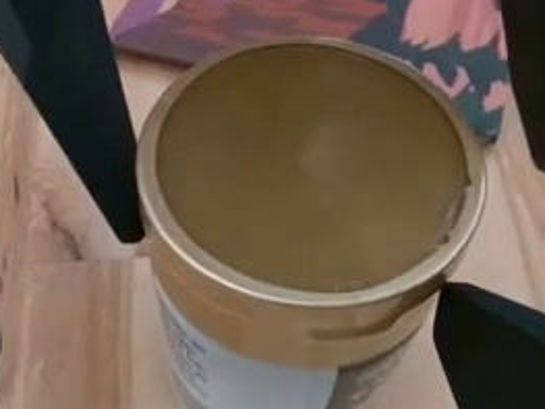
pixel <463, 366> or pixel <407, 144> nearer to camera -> Pixel <463, 366>.
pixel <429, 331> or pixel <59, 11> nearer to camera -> Pixel <59, 11>.
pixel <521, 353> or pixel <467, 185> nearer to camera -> Pixel <521, 353>.
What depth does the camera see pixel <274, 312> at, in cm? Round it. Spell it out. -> Ten centimetres.
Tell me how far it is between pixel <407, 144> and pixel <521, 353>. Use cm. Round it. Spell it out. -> Five centimetres.
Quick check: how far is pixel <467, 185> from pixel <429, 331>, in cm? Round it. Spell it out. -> Twelve centimetres.
